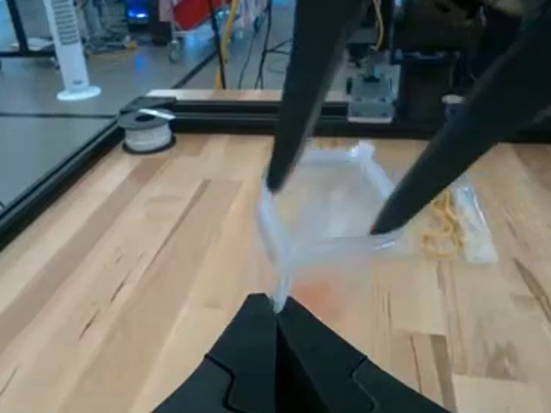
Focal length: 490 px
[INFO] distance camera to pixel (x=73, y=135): 107.6 in.
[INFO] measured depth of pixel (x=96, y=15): 172.3 in.
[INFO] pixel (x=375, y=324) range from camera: 12.9 in.
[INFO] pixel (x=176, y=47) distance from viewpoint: 151.3 in.
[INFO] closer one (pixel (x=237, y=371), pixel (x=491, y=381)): Pixel (x=237, y=371).
